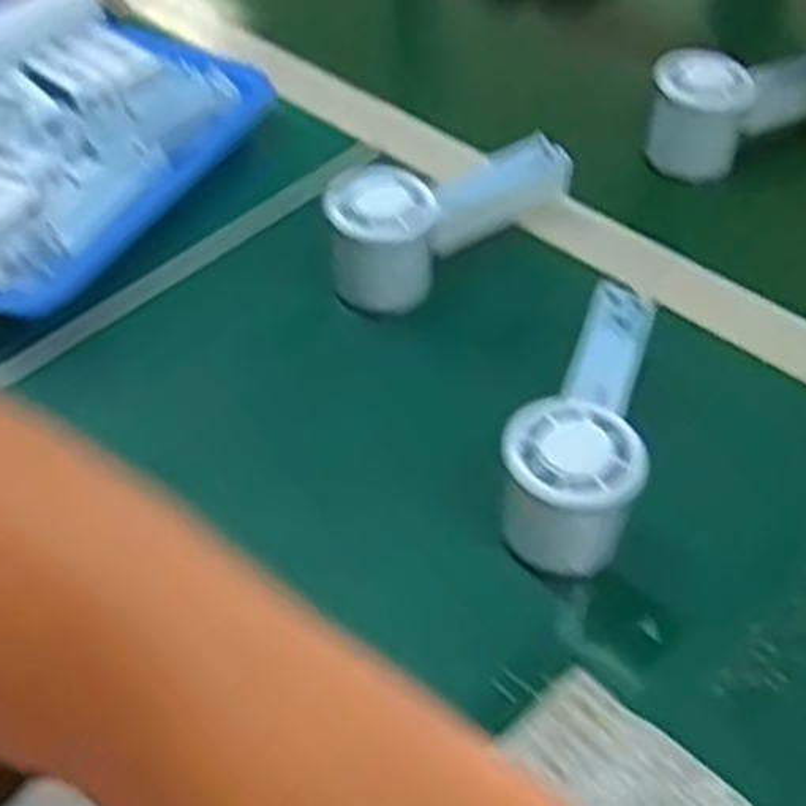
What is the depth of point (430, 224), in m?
0.585
